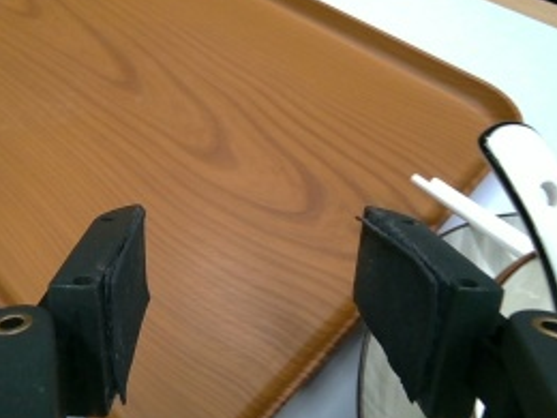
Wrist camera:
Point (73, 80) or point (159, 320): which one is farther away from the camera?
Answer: point (73, 80)
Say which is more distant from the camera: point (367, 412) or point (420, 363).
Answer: point (367, 412)
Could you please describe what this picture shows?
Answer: Two black gripper fingers are seen over a brown tray with a wood-grain pattern, with white sticks, a white dark-edged handle and pale rimmed dishware at the right.
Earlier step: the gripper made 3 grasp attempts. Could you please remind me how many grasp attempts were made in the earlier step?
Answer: 3 grasp attempts
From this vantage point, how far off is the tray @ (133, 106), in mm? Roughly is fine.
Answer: 239 millimetres
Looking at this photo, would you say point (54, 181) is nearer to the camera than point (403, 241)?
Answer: no
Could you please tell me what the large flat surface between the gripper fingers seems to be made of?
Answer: Wood or wood-look material
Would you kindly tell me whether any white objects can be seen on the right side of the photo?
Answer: Yes, there are white objects on the right side.
